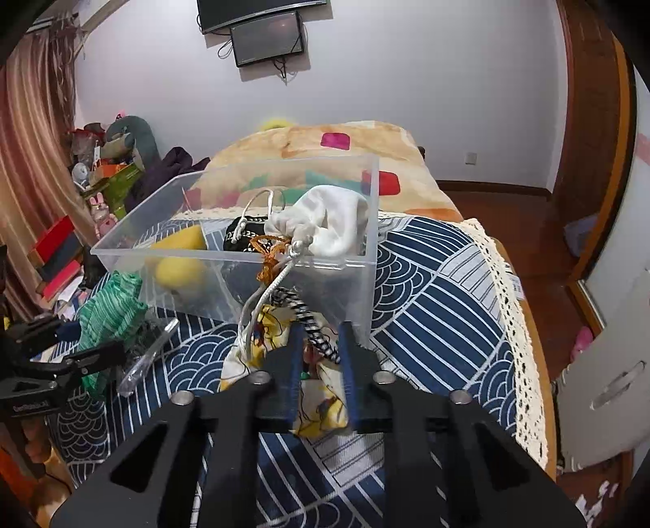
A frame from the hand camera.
Camera distance of the colourful blanket near (x=325, y=142)? Roughly is fine.
0.66 meters
Is there a cloth-covered table in view?
yes
Which one is more in the foreground, the spot at pixel (x=368, y=57) or the spot at pixel (x=254, y=399)?
the spot at pixel (x=254, y=399)
Tell me the distance from the camera to the spot at pixel (x=134, y=118). Roughly is fine.
1.15 meters
